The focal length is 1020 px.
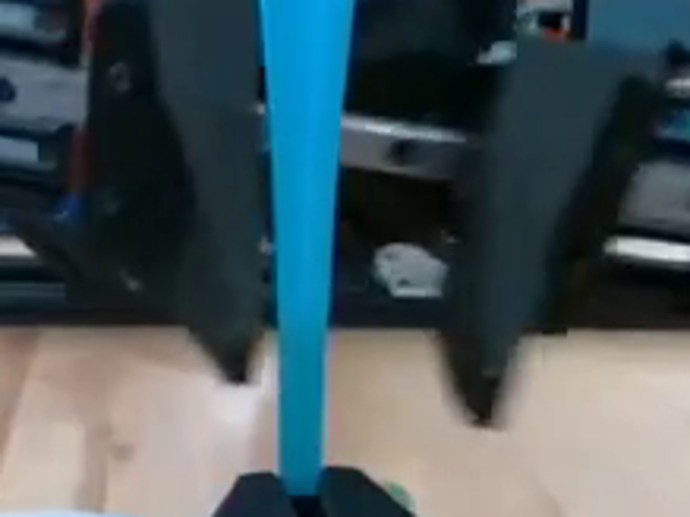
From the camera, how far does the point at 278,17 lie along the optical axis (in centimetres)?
10.4

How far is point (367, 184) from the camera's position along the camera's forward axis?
215mm

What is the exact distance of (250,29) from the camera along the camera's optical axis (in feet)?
0.609

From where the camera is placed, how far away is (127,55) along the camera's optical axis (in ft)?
0.595

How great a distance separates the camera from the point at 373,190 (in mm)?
217

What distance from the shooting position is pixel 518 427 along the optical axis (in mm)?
508

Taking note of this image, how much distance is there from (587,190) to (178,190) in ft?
0.245

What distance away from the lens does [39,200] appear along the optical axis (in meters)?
0.209

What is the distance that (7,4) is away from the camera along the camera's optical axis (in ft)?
0.654

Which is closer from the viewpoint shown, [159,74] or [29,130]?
[159,74]

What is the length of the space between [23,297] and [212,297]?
0.461 meters

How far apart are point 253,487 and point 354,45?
0.407ft

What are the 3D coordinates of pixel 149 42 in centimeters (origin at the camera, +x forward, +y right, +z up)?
(17.8, -3.5, 3.8)

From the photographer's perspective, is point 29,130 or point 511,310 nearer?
point 511,310

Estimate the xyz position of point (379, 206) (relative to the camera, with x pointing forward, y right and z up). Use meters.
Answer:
(0.220, 0.006, 0.011)

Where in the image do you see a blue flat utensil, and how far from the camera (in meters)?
(307, 111), 0.103 meters

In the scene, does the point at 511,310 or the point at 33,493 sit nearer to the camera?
the point at 511,310

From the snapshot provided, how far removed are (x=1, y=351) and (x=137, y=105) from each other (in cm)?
40.4
